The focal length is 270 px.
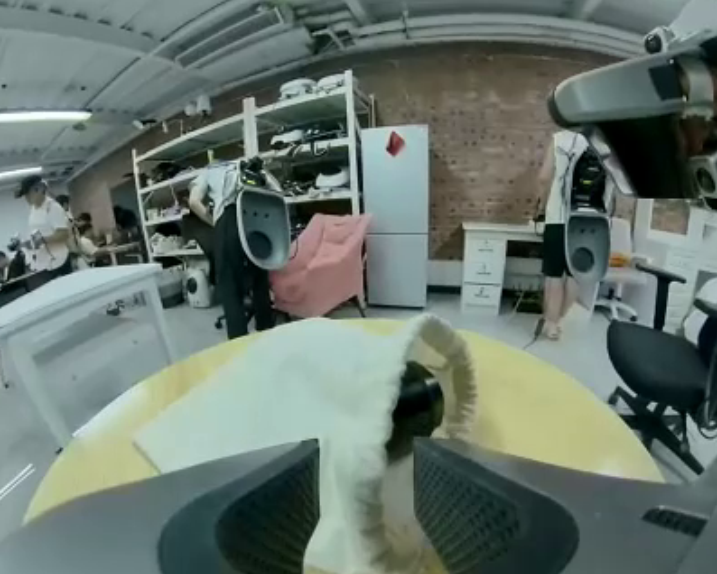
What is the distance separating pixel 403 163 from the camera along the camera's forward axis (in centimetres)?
213.0

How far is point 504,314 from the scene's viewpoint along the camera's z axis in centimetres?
230.2

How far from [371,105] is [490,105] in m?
1.187

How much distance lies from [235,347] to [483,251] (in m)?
2.268

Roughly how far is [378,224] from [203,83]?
3.285 metres

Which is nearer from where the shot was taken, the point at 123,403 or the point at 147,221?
the point at 123,403

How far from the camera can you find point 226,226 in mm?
1520

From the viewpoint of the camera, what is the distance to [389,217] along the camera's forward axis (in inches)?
90.69

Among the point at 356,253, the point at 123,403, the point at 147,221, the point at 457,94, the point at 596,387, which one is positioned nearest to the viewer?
the point at 123,403

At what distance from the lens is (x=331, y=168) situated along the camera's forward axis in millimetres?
2479

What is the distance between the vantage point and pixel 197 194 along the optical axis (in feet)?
5.177

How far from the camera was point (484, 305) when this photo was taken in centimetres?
237.3

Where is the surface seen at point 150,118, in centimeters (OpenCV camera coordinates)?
(-333.7, -279.5, 349.3)

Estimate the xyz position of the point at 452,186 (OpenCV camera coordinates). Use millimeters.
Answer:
(960, -1049, 2680)

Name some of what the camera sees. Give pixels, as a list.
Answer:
- hair dryer [416,396]

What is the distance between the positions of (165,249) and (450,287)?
11.807 feet

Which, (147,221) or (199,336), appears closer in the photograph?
(199,336)

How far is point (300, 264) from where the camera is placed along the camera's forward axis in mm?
2217
